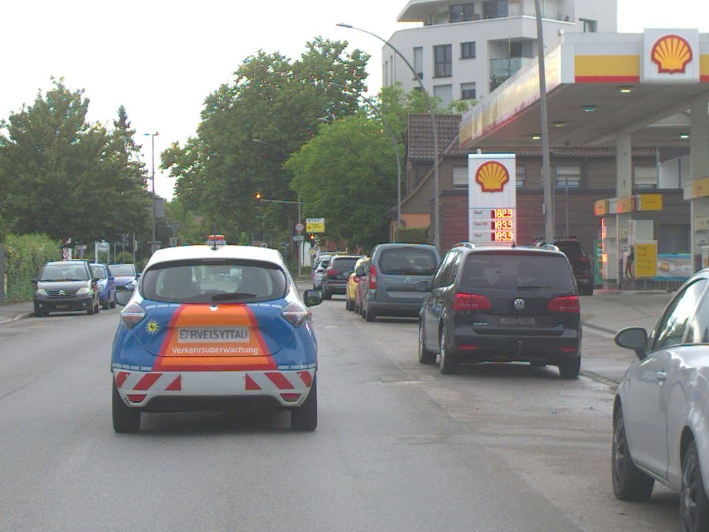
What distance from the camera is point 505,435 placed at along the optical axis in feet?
58.2

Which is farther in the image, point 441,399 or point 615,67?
point 615,67

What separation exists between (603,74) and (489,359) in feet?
68.6

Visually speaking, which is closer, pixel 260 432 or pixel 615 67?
pixel 260 432

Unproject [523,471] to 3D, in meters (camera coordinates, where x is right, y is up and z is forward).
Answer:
(1.16, -1.40, 14.72)

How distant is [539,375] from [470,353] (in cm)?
90

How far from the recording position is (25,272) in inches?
2724

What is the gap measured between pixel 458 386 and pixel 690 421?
1350 cm

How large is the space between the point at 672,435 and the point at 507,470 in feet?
10.3

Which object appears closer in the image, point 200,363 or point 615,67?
point 200,363

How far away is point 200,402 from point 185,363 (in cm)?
32

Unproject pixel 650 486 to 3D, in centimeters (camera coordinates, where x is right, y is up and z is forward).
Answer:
(175, -130, 1275)

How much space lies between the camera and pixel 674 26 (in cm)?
4644

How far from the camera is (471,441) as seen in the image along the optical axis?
1704 centimetres

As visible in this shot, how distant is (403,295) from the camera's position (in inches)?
1882

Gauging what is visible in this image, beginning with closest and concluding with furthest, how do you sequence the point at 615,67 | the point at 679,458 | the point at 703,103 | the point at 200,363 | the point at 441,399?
the point at 679,458 → the point at 200,363 → the point at 441,399 → the point at 615,67 → the point at 703,103

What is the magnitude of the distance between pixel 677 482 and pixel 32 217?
225 feet

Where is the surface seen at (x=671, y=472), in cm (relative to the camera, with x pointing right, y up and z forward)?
(175, -113, 1189)

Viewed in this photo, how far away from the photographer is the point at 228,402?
16.8 metres

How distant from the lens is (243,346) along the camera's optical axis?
16.9m

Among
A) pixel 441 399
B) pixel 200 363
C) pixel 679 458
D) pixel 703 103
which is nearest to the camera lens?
pixel 679 458

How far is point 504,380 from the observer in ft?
84.0

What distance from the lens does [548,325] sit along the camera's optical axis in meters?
26.2
